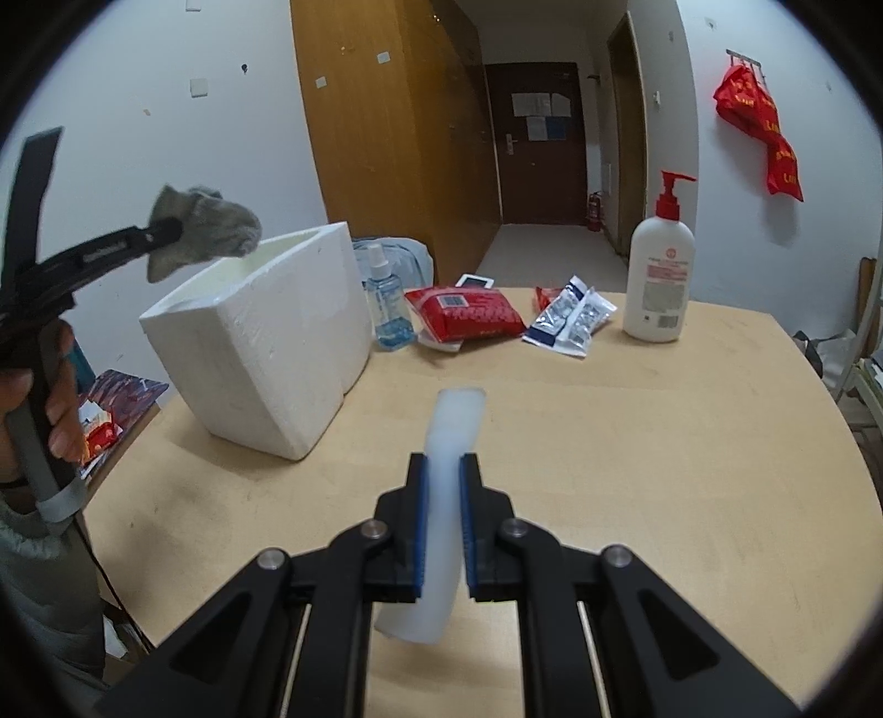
Prompt: After a 90-degree counterclockwise rotation of the image, is the white lotion pump bottle seen at [660, 276] positioned below or above the white soft foam strip?
Response: above

Prompt: Does dragging the cloth seen at [213, 227] rightward take it away from the middle of the image?
Response: no

Prompt: Turning the picture 90 degrees anticlockwise into portrait, which half would hold the cloth seen at [213, 227], the top or bottom?
Response: bottom

Prompt: If we want the white soft foam strip and the white lotion pump bottle seen at [660, 276] less likely to touch, which way should the white soft foam strip be nudged sideways in the picture, left or right?
Response: left

Prompt: Of the statements the white soft foam strip is nearer or the blue spray bottle seen at [389, 310] is nearer, regarding closeness to the lens, which one is an error?
Response: the blue spray bottle is nearer

